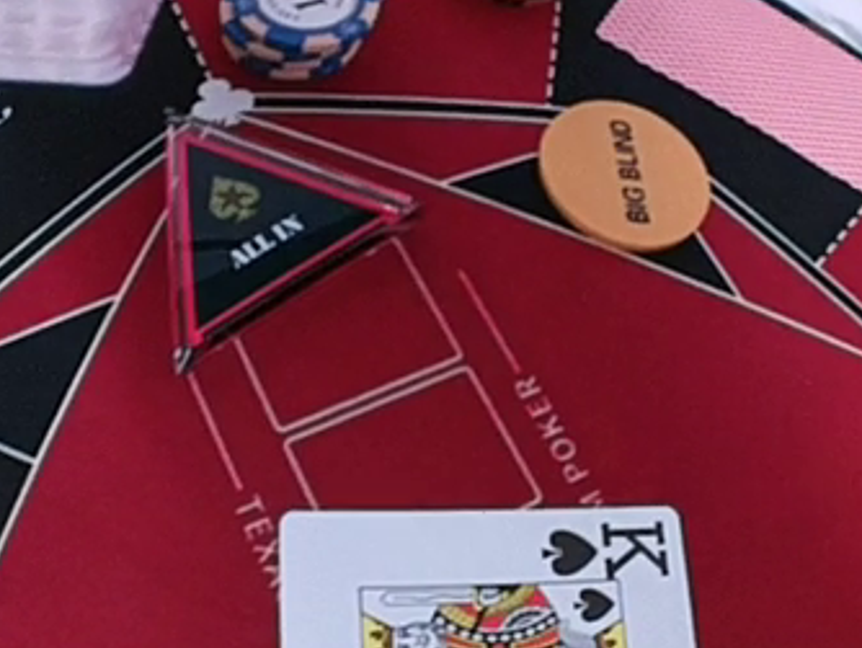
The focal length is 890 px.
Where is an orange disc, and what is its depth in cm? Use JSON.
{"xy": [623, 174], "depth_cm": 23.1}
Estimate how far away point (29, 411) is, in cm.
17.8
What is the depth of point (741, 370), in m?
0.22
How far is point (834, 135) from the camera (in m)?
0.26
